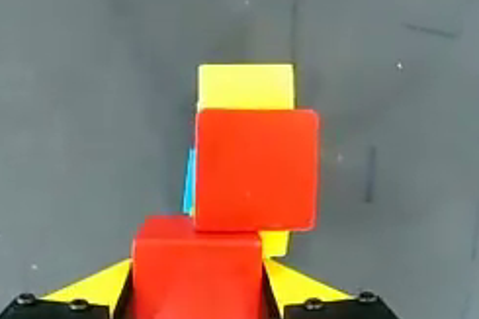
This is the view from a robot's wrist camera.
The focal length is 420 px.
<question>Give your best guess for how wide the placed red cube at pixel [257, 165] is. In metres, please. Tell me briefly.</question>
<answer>0.030 m, roughly.</answer>
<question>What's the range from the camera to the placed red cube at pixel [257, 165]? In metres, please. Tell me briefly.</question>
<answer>Its depth is about 0.097 m.</answer>
